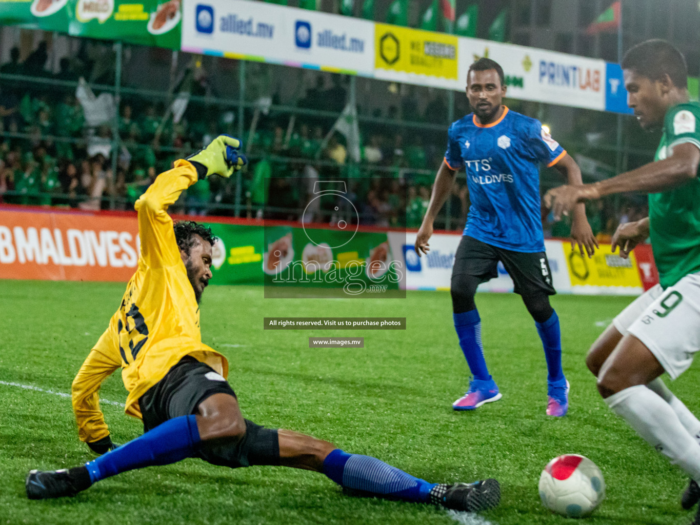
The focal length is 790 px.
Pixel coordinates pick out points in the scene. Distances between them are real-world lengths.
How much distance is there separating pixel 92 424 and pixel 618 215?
70.2 ft

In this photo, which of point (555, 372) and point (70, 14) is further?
point (70, 14)

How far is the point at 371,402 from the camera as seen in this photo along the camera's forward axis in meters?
5.43

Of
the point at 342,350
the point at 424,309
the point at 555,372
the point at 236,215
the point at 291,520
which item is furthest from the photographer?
the point at 236,215

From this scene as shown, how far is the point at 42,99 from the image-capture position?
642 inches

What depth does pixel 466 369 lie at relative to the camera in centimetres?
708

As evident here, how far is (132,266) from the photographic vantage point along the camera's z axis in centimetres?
1342

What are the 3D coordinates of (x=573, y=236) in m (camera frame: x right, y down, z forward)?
(1.22, -0.14, 4.34)

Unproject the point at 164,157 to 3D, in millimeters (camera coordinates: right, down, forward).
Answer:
(-3978, -2264, 16895)

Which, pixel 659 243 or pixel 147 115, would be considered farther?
pixel 147 115

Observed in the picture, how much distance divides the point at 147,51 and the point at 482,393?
58.9ft

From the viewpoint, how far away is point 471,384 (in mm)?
5419

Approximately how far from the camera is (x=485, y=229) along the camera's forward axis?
213 inches

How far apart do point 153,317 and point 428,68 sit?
1559cm

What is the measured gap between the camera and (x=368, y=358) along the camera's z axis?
7563 millimetres

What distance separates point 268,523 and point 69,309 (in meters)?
7.37

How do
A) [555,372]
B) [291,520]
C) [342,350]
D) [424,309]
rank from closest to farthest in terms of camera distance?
[291,520] < [555,372] < [342,350] < [424,309]

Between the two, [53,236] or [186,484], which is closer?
[186,484]

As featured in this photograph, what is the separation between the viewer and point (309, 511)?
3068 millimetres

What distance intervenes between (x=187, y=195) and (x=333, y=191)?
3804 mm

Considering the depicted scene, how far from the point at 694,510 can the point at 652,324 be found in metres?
0.90

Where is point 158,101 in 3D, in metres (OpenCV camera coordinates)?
(-4.58, -3.85, 18.82)

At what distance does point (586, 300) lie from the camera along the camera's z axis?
15962mm
